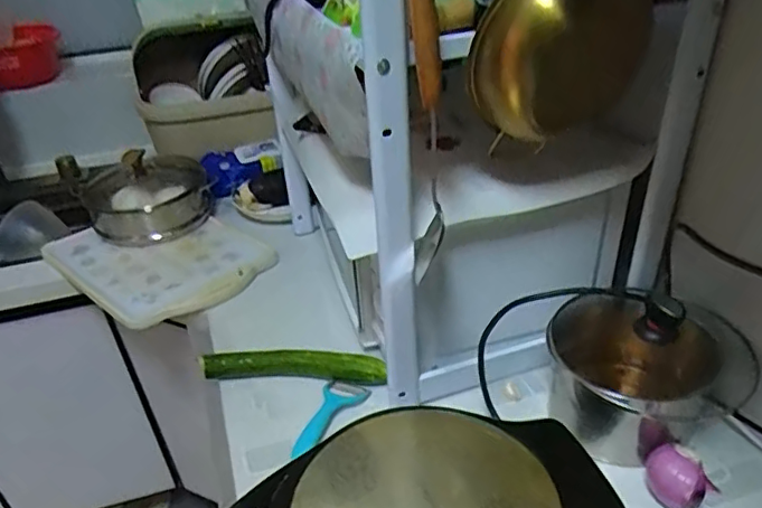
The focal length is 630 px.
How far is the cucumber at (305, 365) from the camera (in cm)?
87.1
